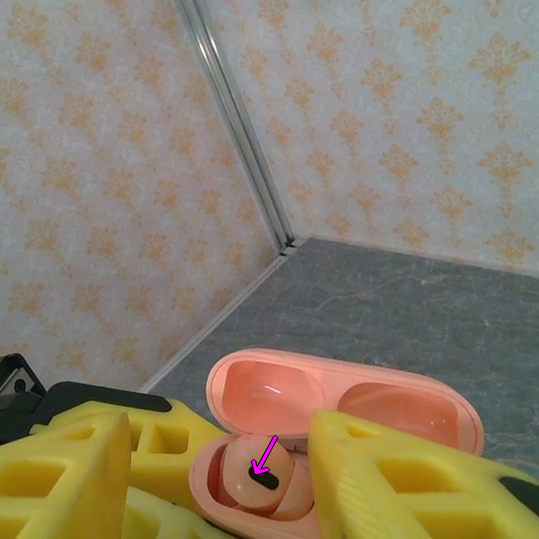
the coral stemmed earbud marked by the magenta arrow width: 1.6 cm
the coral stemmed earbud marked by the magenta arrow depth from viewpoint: 9.8 cm
